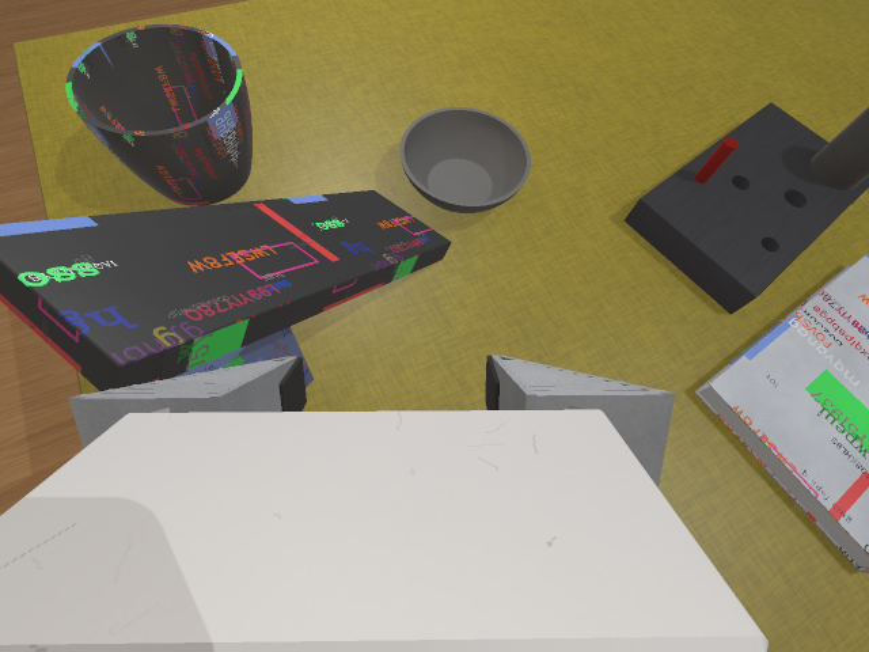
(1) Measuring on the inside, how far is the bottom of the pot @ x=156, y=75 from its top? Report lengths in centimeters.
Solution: 8
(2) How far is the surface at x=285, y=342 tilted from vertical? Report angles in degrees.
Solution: 0
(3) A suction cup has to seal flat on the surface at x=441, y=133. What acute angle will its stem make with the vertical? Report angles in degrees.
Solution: 56
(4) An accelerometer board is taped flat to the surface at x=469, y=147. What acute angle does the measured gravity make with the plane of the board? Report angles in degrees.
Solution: 41
